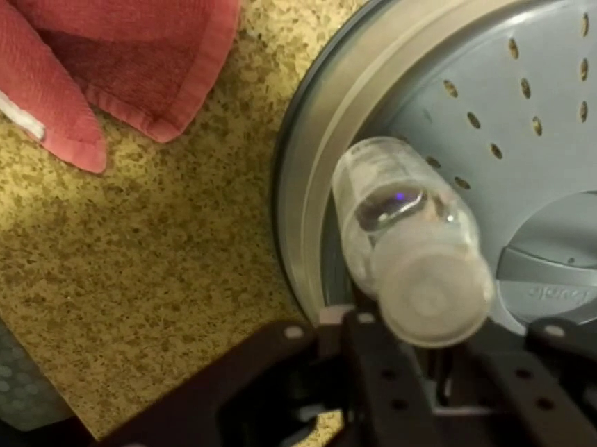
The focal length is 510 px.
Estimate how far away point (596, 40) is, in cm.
17.5
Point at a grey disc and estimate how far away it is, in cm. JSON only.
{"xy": [565, 101], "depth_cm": 18.3}
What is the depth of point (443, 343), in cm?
11.4
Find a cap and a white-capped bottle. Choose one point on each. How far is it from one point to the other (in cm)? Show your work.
Cap: at (429, 268), depth ≈ 11.0 cm
White-capped bottle: at (411, 240), depth ≈ 11.6 cm
Offset in the image plane ≈ 0.7 cm
Depth offset = 11.6 - 11.0 = 0.6 cm
Straight-line distance = √(offset in the image plane² + depth offset²) = √(0.7² + 0.6²) = 0.9 cm
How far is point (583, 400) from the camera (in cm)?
11.6
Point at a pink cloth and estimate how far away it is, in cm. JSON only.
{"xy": [126, 56], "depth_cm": 25.2}
